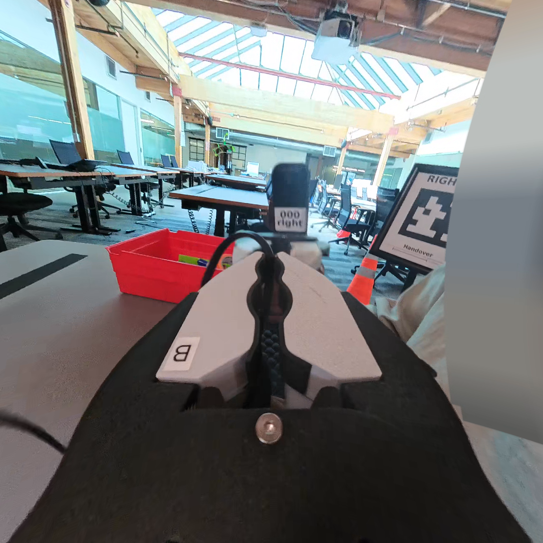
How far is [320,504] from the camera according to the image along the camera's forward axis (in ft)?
0.13

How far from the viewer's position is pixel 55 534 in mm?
37

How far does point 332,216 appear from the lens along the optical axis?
4657 millimetres

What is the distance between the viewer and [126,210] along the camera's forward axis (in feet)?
13.15

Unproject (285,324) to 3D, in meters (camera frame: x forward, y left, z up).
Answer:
(0.079, -0.005, -0.019)

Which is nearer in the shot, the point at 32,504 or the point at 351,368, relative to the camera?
the point at 351,368

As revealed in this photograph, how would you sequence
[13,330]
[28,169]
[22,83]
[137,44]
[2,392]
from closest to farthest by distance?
[2,392] → [13,330] → [28,169] → [22,83] → [137,44]

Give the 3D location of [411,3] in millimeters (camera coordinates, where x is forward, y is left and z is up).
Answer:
(3028, -1866, 3565)

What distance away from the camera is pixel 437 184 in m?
0.67

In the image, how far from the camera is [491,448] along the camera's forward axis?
0.19 m

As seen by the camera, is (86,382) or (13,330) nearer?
(86,382)

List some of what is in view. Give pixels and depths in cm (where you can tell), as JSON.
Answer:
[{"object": "easel", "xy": [420, 217], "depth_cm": 69.2}, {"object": "black cable", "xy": [214, 264]}, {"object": "orange cone", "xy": [364, 279], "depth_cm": 151.5}, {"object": "grey table", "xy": [58, 323], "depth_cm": 38.3}, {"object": "red bin", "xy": [147, 270], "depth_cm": 44.9}]

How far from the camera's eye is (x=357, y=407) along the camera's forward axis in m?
0.06

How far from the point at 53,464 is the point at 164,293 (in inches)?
11.53

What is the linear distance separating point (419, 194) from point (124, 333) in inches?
33.09

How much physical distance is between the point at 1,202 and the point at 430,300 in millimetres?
3172

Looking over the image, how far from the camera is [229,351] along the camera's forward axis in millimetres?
70

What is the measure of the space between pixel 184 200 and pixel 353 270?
207.9cm
